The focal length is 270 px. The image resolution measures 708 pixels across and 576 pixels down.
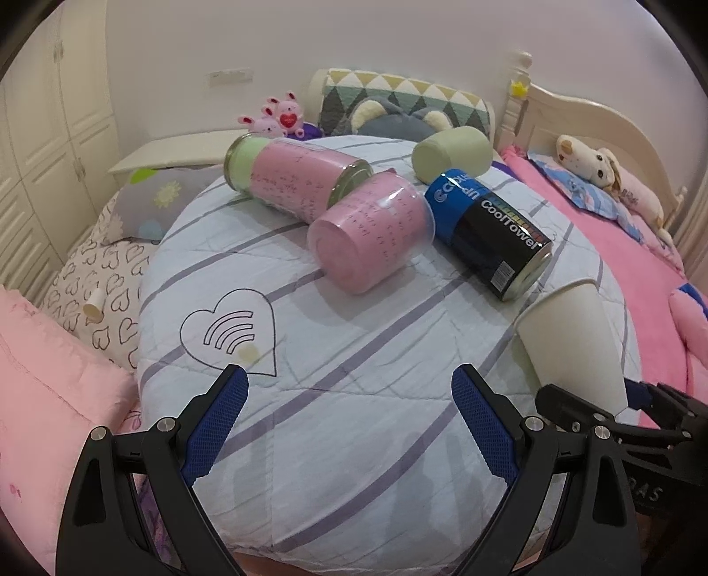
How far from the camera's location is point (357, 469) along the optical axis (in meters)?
0.112

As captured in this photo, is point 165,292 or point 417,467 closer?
point 417,467

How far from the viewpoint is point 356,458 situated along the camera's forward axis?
0.380ft

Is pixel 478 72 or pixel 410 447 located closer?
pixel 410 447

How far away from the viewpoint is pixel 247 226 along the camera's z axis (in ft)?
0.736

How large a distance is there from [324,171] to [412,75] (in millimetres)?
1088

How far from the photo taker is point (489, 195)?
0.190m

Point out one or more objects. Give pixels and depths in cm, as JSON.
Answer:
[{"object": "black-and-blue can", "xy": [489, 233], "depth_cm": 17.9}]

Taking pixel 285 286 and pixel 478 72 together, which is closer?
pixel 285 286

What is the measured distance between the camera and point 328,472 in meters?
0.110

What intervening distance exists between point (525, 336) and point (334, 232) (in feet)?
0.462

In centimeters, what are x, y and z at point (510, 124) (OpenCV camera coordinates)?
(72.5, -74.3, 89.2)

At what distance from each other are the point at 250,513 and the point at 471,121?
1171 millimetres

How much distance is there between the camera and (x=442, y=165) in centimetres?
28.2

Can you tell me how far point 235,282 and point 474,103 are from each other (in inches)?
44.33

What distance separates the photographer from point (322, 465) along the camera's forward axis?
11.2cm

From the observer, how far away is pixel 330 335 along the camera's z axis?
0.531 feet

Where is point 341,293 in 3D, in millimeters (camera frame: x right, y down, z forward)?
(-4, 2, 185)
